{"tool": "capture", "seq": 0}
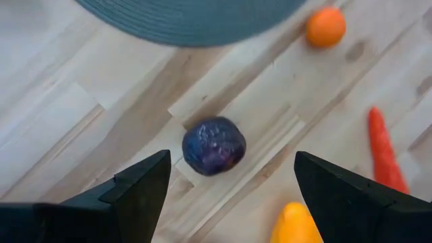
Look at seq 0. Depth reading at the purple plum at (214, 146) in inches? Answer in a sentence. The camera's distance to the purple plum at (214, 146) comes out to 8.2 in.
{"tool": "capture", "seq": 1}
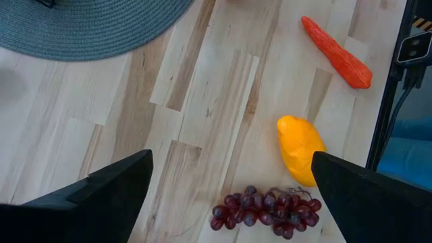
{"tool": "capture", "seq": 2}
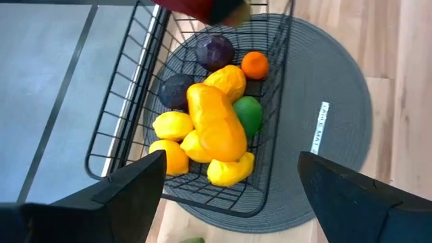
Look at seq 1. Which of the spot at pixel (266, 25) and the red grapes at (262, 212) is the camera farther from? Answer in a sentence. When the spot at pixel (266, 25) and the red grapes at (262, 212) are compared by camera distance, the farther is the spot at pixel (266, 25).
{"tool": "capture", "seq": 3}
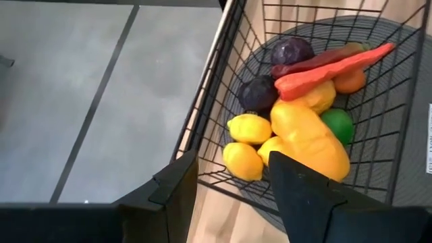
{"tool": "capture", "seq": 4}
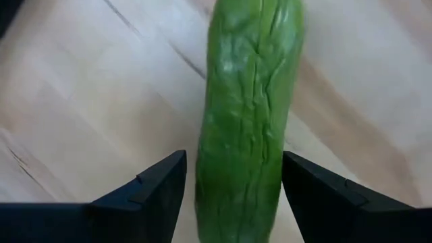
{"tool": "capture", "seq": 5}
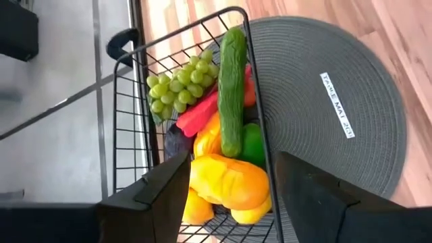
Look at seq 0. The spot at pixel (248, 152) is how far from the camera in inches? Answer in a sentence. The photo places the spot at pixel (248, 152) at a depth of 10.5 in.
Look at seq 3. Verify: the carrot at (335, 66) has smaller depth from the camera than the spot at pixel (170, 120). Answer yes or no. yes
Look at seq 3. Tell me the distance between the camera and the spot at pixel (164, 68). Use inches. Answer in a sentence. Looking through the camera, the spot at pixel (164, 68) is about 61.2 in away.
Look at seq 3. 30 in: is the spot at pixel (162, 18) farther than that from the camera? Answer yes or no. yes
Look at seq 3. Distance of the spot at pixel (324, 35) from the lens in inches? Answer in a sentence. The spot at pixel (324, 35) sits 14.6 in from the camera.
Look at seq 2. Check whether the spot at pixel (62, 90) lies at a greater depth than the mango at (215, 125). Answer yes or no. yes
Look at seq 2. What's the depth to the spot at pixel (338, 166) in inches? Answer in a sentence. Seen from the camera, the spot at pixel (338, 166) lies at a depth of 3.5 in.
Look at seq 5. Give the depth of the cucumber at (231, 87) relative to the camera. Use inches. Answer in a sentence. The cucumber at (231, 87) is at a depth of 10.7 in.
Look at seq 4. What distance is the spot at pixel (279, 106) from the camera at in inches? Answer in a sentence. The photo places the spot at pixel (279, 106) at a depth of 3.3 in.
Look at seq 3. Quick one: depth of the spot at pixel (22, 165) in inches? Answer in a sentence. The camera sees the spot at pixel (22, 165) at a depth of 67.8 in.
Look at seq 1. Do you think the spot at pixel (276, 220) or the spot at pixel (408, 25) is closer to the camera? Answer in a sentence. Of the spot at pixel (276, 220) and the spot at pixel (408, 25), the lower depth value goes to the spot at pixel (276, 220).
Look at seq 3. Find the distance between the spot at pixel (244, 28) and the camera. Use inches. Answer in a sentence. Seen from the camera, the spot at pixel (244, 28) lies at a depth of 16.9 in.
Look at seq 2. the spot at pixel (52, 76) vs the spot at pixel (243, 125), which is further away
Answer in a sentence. Given the spot at pixel (52, 76) and the spot at pixel (243, 125), the farther one from the lens is the spot at pixel (52, 76).
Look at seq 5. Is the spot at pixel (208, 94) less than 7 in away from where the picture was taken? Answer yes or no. no
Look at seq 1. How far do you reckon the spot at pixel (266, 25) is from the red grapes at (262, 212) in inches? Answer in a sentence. Measured in 3D, the distance from the spot at pixel (266, 25) to the red grapes at (262, 212) is 10.5 in.
